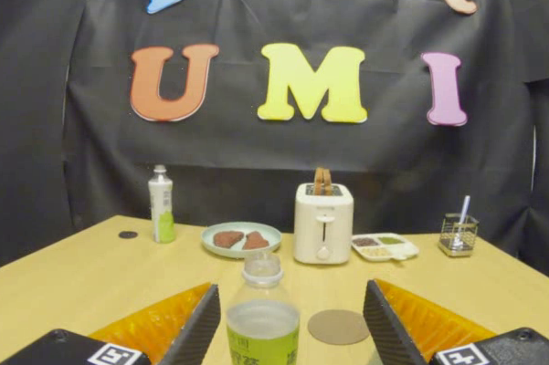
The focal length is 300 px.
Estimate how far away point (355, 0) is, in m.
0.87
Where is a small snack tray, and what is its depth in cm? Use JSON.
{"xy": [385, 247], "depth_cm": 65.8}
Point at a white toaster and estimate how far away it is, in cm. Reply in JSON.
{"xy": [322, 224], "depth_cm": 58.3}
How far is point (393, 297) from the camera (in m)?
0.12
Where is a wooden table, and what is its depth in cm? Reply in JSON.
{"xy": [61, 289], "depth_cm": 32.9}
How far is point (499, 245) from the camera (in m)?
0.89
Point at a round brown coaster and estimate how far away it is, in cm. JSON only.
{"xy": [338, 327], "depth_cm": 34.9}
